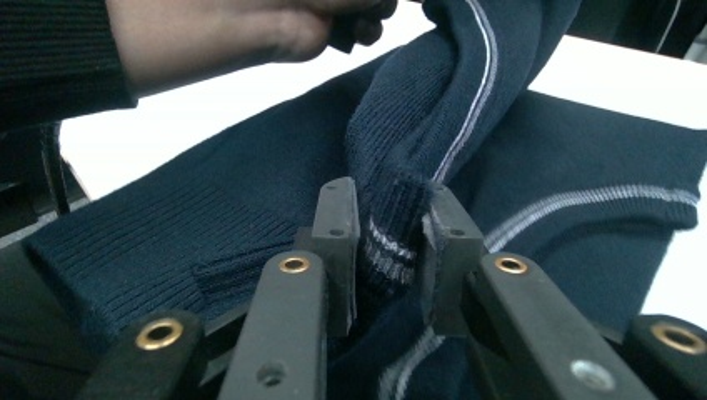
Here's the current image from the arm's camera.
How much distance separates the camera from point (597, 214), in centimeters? Somewhere near 19.7 cm.
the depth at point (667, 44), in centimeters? 130.0 cm.
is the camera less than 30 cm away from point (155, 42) yes
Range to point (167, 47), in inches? Somewhere near 5.0 in.
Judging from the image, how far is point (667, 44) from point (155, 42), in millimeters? About 1757 mm, straight-line.
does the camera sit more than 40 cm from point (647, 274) no
